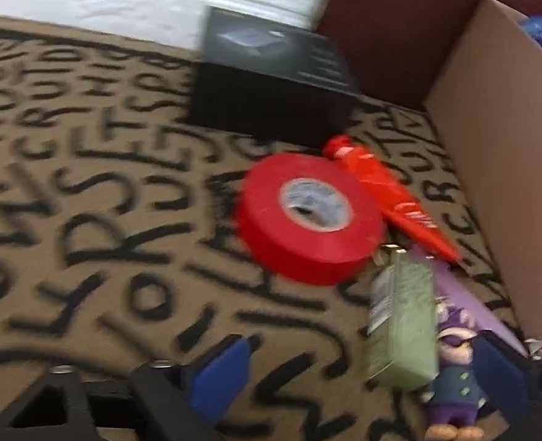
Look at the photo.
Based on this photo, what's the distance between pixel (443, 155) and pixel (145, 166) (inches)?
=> 9.0 in
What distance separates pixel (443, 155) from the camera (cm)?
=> 34.2 cm
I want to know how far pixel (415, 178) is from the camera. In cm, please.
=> 29.8 cm
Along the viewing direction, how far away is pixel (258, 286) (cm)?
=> 20.4 cm
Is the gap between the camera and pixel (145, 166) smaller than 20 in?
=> Yes
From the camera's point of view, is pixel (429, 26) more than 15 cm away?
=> Yes
